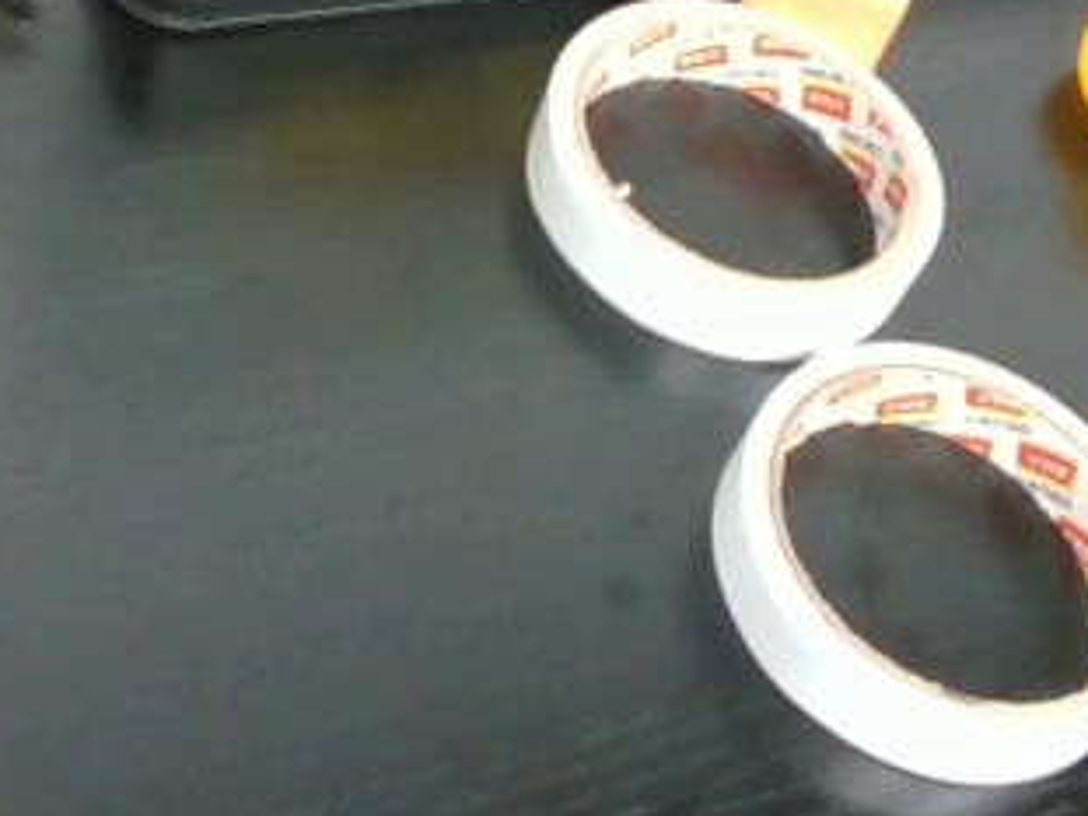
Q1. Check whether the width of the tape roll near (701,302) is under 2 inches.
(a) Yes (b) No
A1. b

